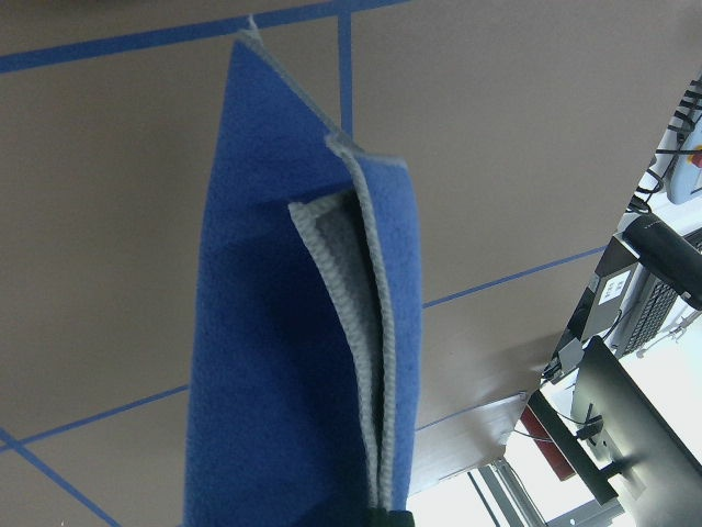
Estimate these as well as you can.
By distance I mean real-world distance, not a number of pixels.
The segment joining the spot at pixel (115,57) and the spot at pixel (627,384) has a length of 867 mm.
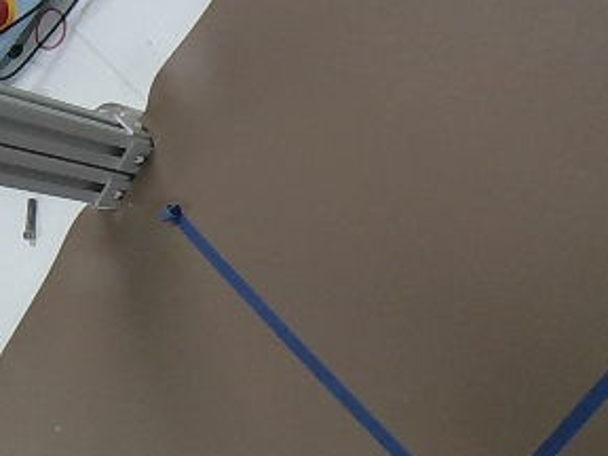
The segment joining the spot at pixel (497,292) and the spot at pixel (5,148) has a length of 336 mm.
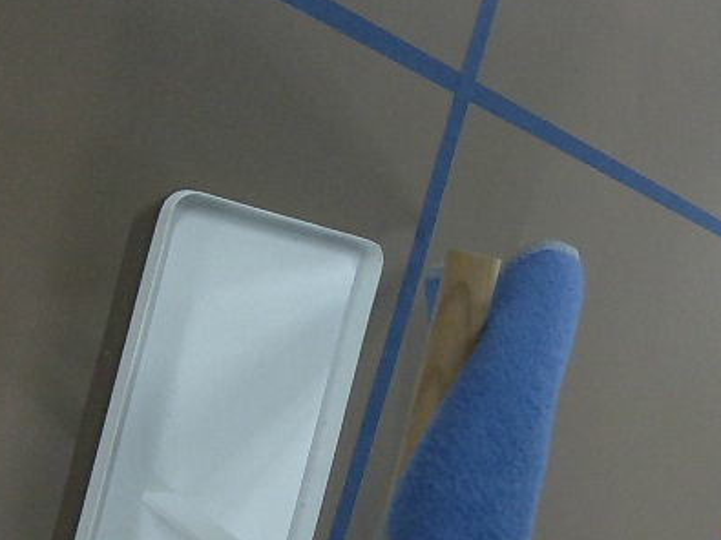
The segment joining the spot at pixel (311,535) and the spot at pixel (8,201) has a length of 200 mm.
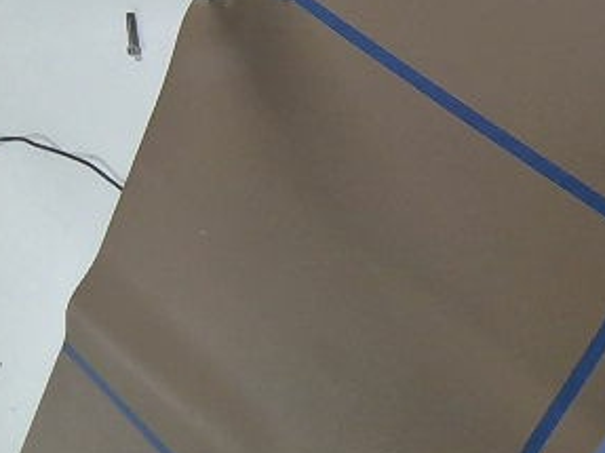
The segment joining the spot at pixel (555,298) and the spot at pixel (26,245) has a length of 684 mm.
